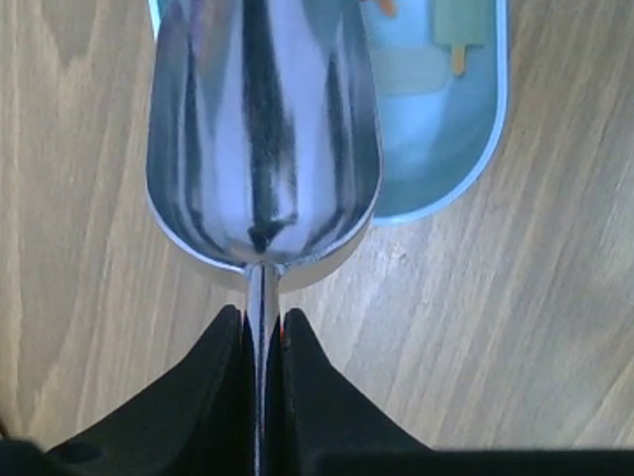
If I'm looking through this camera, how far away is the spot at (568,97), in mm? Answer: 223 mm
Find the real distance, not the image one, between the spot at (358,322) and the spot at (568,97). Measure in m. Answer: 0.113 m
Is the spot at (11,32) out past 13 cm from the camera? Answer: yes
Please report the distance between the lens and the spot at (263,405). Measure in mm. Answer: 92 mm
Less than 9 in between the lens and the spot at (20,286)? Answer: no
